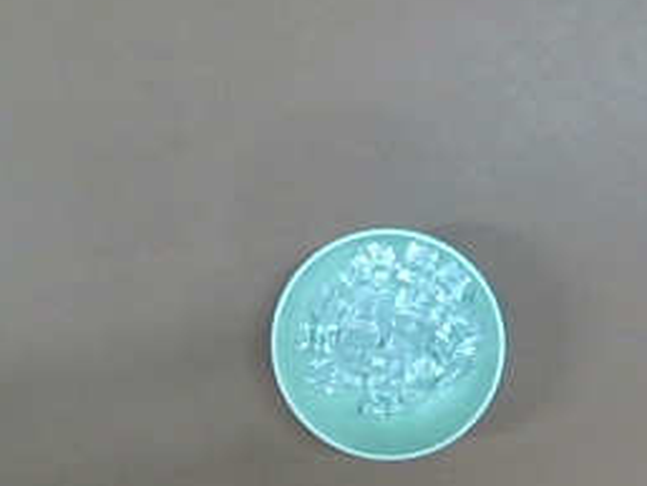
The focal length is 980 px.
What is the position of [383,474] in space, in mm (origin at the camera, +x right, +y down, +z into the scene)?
(39, 147, 615)

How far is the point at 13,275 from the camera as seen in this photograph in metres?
0.64

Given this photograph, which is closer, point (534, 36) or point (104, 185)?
point (534, 36)

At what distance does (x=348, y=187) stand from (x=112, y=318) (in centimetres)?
17.1

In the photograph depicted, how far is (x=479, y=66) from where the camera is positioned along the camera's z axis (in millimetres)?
589

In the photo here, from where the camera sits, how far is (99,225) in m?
0.63

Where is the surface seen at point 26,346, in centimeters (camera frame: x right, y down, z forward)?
(-18.5, 6.6, 64.4)

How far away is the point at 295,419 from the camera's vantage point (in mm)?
621

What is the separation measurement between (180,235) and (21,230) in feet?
0.33

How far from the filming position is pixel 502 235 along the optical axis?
594 mm

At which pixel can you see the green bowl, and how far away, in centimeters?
(285, 338), 58.0 centimeters

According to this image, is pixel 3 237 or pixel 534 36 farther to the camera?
pixel 3 237

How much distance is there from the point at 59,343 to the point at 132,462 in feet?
0.29

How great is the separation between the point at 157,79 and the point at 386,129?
0.473ft

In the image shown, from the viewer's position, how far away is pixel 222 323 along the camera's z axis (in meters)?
0.62

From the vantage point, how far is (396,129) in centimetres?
60.0

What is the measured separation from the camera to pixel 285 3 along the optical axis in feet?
1.98
